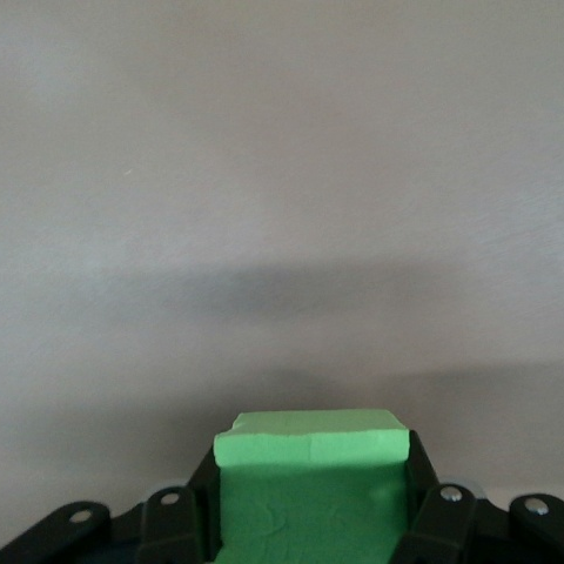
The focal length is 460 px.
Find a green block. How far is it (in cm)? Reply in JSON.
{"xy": [314, 488], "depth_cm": 12.9}
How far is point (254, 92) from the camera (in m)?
0.264
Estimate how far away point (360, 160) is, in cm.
25.5
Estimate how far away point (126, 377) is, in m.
0.289
